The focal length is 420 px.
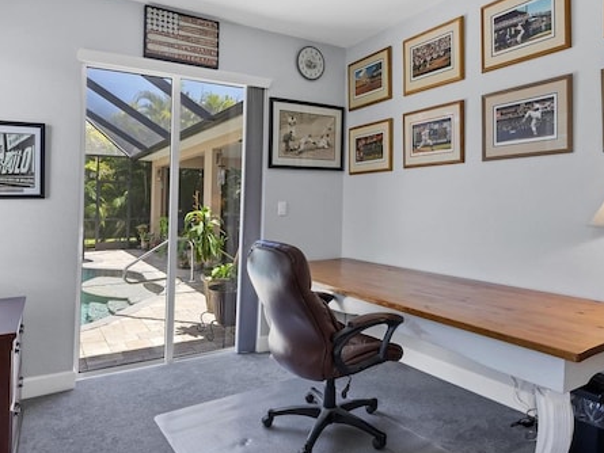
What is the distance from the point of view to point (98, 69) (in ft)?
9.21

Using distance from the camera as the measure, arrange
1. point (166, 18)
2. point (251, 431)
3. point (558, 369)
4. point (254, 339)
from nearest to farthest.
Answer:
point (558, 369) → point (251, 431) → point (166, 18) → point (254, 339)

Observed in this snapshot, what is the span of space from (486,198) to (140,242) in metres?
2.44

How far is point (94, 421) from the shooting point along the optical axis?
7.67ft

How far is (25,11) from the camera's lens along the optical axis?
97.0 inches

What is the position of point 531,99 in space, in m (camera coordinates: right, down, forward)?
(1.34, -0.75, 2.55)

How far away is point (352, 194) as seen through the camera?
3.87m

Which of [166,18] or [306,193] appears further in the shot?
[306,193]

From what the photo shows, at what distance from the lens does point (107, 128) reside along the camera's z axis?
9.47ft

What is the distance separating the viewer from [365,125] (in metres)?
3.67

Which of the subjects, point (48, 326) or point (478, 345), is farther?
point (48, 326)

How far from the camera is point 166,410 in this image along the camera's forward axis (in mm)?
2497

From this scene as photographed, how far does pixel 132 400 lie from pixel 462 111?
9.37ft

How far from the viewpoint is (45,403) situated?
8.24 feet

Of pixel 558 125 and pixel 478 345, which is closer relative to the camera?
pixel 478 345

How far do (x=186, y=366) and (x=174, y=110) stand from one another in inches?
76.5

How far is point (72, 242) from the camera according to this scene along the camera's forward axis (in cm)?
271

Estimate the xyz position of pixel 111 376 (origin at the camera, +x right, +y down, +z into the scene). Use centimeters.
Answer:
(-134, 105, 291)

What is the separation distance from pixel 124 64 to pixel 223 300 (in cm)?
198

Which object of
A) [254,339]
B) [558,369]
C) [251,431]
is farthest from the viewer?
[254,339]

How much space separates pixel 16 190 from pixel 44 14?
1154mm

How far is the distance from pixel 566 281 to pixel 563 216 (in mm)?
358

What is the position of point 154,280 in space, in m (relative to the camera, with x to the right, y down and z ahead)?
(-1.15, 0.41, 3.18)
